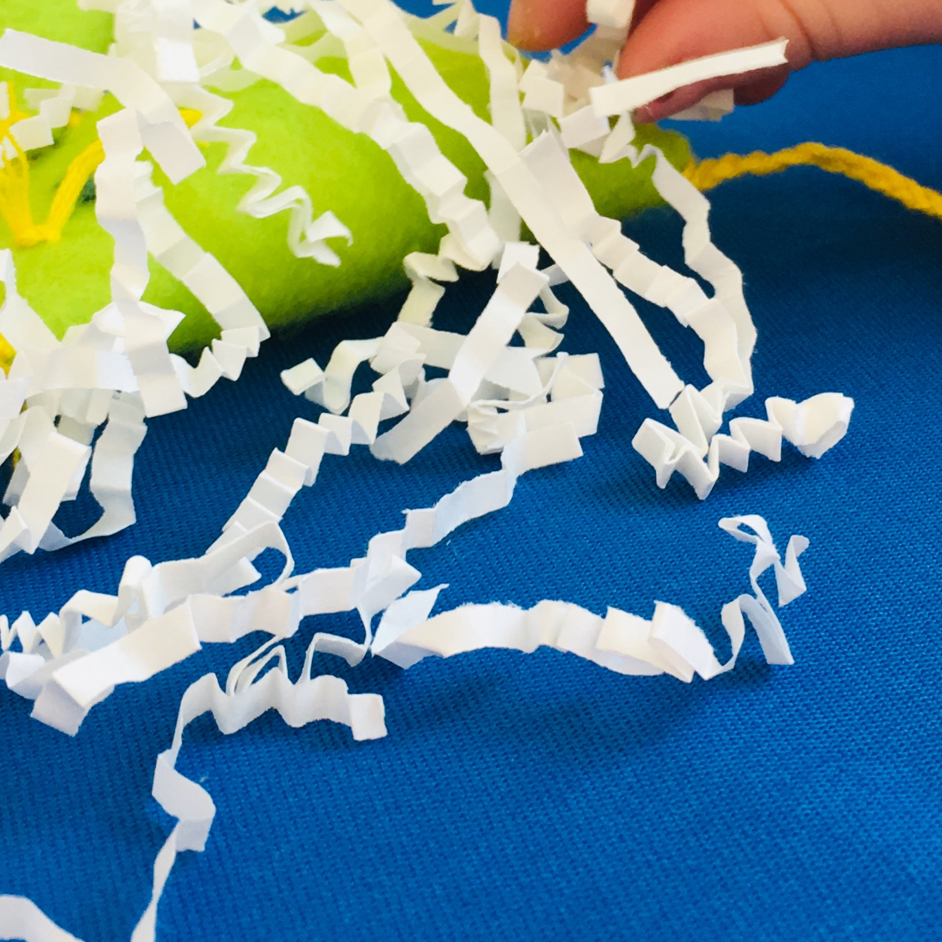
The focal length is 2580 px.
1. What's the extra depth of the yellow yarn tail near (x=889, y=188) beyond the surface at (x=774, y=868)? Measure in mm. Reply in plain English.
Approximately 91 mm.
2. What's the extra depth of the white paper scrap near (x=686, y=76) beyond the surface at (x=288, y=910)? Measure in mm. Reply in plain English.
Approximately 62 mm.
3. quick q: the surface at (x=632, y=585) under 400 mm from the cam? Answer yes or no.
Yes.
4. What depth does the camera see the surface at (x=439, y=147) at? Measure in mm. Reply in plain English.
Maybe 326 mm.
5. How far is the green felt toy from where the picture was taken? Measure in mm. Reply in plain English.
Maybe 311 mm.
